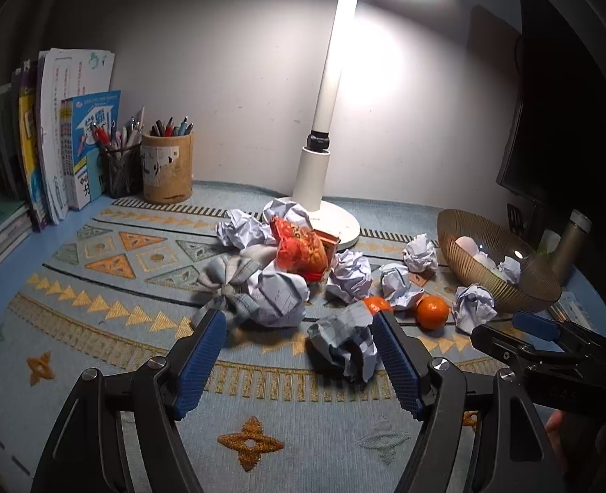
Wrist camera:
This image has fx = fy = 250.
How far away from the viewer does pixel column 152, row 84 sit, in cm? approximately 34.7 centimetres
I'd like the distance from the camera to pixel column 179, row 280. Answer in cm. approximately 25.2 centimetres
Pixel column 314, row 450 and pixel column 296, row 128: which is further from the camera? pixel column 296, row 128
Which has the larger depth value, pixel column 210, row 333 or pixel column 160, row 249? pixel column 160, row 249
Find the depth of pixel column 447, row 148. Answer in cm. approximately 43.5 centimetres
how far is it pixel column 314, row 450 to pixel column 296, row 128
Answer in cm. approximately 45.4 centimetres
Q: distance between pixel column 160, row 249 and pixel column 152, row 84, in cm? approximately 34.0 centimetres
